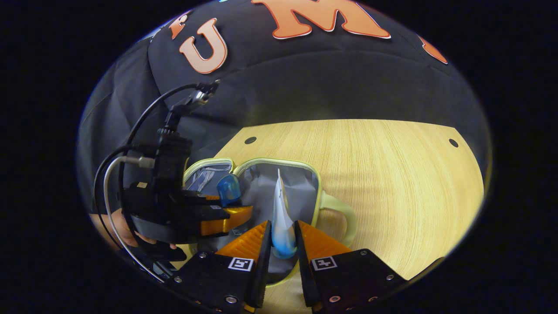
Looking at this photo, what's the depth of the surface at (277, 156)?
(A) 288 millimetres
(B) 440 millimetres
B
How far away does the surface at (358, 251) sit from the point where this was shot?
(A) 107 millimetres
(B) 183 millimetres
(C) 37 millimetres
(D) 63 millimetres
D
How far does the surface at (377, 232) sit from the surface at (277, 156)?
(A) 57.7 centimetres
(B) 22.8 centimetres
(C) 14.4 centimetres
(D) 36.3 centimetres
D
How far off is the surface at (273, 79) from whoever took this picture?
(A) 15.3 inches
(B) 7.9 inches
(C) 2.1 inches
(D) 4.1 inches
A
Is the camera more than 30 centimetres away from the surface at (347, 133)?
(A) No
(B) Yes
B
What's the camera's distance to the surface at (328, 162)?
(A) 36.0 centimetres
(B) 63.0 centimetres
A
